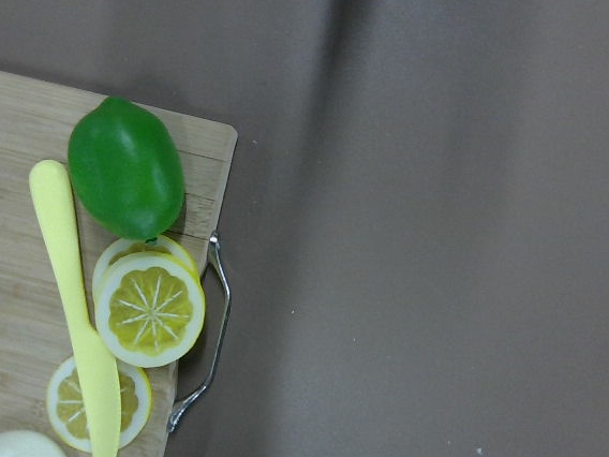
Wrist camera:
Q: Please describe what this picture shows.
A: The picture shows a wooden board with a metal handle on a plain grey-brown surface, holding a green lime-like fruit, several lemon slices and a pale yellow knife or spreader, with part of a whitish object at the lower left corner.
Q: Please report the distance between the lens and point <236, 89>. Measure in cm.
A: 28.9
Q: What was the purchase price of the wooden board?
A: The price of the board cannot be determined from the photo.
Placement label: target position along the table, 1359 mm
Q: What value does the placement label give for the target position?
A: 1359 mm.
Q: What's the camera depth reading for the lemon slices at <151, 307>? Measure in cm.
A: 26.2
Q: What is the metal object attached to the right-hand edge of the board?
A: A handle.
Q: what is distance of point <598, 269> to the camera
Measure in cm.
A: 28.8
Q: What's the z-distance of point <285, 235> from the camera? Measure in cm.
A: 29.1
